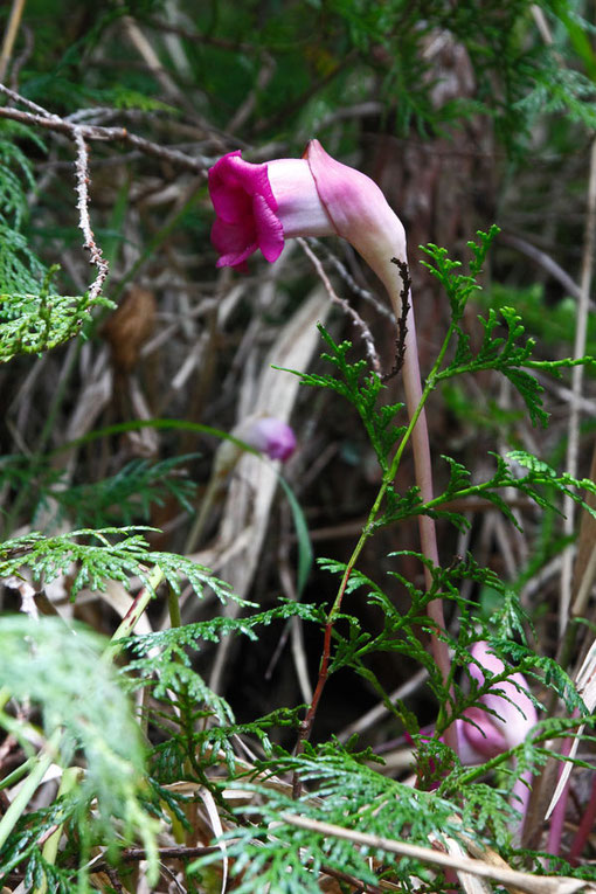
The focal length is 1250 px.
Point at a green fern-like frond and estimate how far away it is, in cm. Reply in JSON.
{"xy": [359, 395], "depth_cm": 25.3}
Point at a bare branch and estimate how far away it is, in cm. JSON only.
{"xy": [85, 214], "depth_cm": 25.4}
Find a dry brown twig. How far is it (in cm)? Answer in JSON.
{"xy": [344, 305], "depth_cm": 31.0}
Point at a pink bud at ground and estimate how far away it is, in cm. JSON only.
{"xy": [504, 709], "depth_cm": 30.1}
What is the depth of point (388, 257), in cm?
27.9
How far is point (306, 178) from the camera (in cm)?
27.4
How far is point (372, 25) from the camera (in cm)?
39.5
